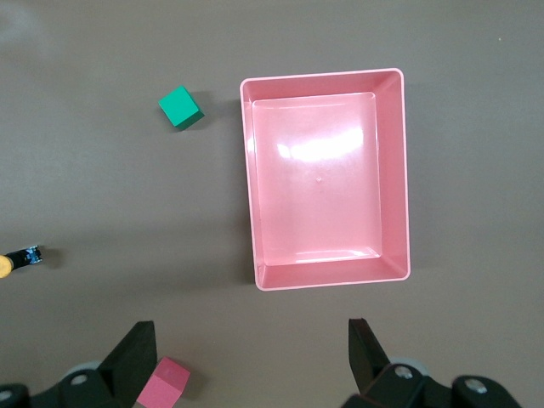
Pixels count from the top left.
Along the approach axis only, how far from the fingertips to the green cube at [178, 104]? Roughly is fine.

39 centimeters.

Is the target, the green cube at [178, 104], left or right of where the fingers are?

Left.

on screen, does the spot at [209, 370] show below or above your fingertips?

Below.

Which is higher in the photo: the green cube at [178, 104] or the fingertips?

The green cube at [178, 104].

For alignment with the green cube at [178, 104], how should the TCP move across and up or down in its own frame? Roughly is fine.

14 centimeters to the left; 18 centimeters up.

